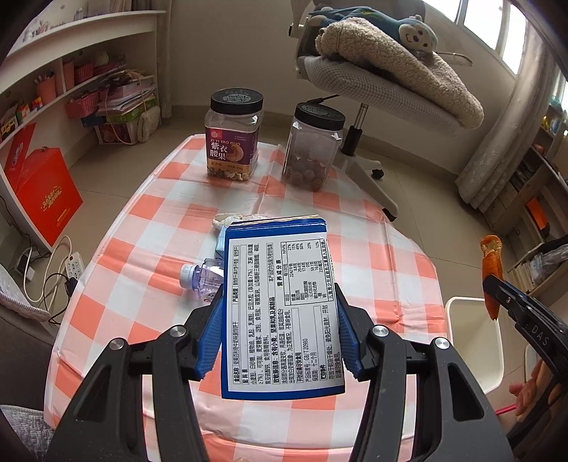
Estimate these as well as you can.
> From this vantage point, how far off is the blue box at (280,309)?
a: 96 mm
b: 44 mm
a
> From this vantage point, how far off is pixel (251,232)?
a: 45 mm
b: 28 mm
c: 73 mm
d: 118 mm
d
> From this vantage point, how far off is pixel (440,144)?
a: 280 mm
b: 144 mm
c: 1056 mm
d: 544 mm
c
> From this vantage point, how far off is pixel (263,287)?
a: 151 mm
b: 102 mm
c: 68 mm
d: 46 mm
b
> From this vantage point, how far off is pixel (183,197)?
a: 541 mm
b: 184 mm
c: 263 mm
d: 378 mm
d
